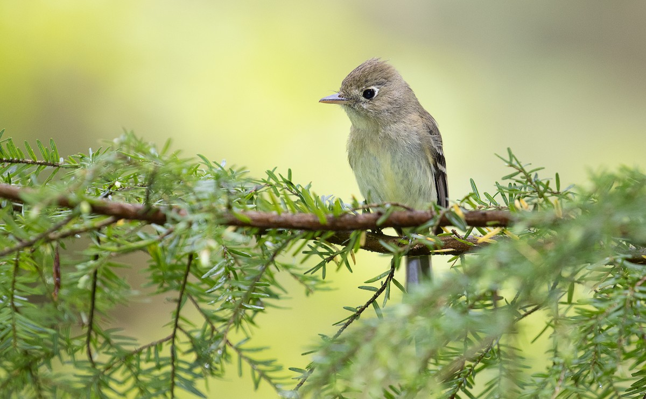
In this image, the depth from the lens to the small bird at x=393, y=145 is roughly 40.5 centimeters.
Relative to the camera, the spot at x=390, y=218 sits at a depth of 23.3 centimeters.
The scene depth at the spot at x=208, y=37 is 50.7 centimeters.
